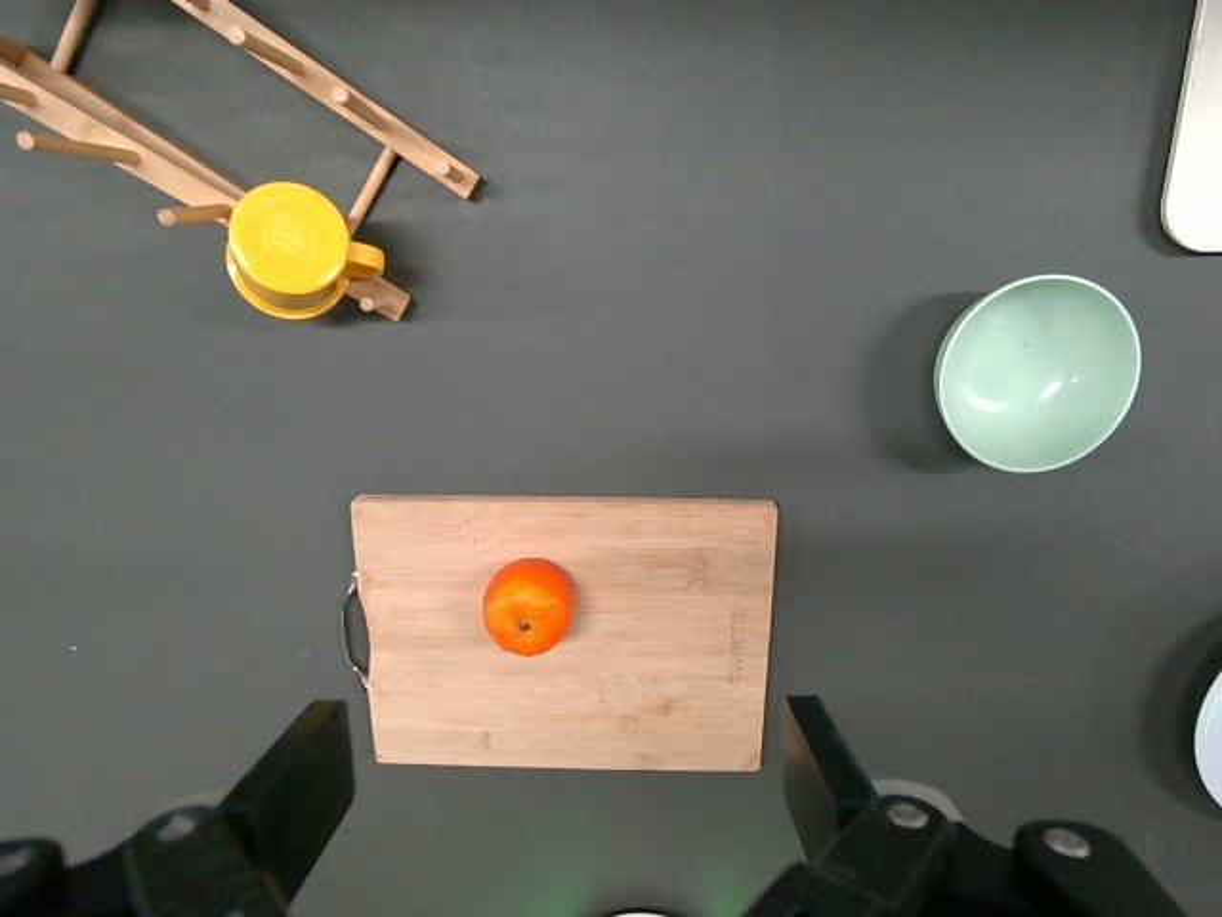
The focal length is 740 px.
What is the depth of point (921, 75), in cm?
49.9
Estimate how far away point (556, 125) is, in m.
0.513
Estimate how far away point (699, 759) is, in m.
0.626
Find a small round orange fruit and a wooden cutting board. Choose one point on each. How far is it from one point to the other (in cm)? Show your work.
Small round orange fruit: pixel (527, 597), depth ≈ 53.4 cm
Wooden cutting board: pixel (652, 686), depth ≈ 60.9 cm
Difference across the image ≈ 12.8 cm
Depth difference = 60.9 - 53.4 = 7.5 cm
Distance = sqrt(difference across the image^2 + depth difference^2) = sqrt(12.8^2 + 7.5^2) = 14.8 cm
